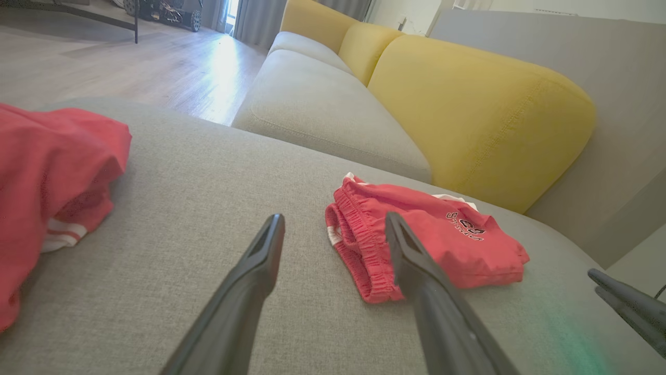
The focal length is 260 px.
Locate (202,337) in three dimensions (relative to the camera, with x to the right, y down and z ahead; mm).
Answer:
(-30, 32, 57)

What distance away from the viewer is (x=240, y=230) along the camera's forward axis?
234 mm

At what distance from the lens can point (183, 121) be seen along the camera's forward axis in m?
0.375

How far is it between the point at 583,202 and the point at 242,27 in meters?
3.682

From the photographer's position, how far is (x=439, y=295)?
6.8 cm

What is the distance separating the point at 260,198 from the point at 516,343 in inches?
11.93

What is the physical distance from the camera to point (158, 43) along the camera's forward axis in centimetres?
184.4

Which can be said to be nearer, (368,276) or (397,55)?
(368,276)

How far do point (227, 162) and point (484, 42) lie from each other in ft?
4.522

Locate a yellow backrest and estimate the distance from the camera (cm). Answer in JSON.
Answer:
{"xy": [468, 104], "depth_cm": 72.5}

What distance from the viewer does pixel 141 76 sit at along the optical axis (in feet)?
4.264

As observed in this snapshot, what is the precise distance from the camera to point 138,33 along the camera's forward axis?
1.898 meters

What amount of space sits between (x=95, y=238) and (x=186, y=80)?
1635mm

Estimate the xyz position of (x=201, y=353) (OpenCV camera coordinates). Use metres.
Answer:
(-0.028, 0.033, 0.054)

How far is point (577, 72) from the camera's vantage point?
2.456 ft

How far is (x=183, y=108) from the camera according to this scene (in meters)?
1.200

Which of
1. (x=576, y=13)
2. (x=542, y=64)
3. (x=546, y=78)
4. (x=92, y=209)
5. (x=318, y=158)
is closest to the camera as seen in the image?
(x=92, y=209)

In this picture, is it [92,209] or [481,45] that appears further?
[481,45]
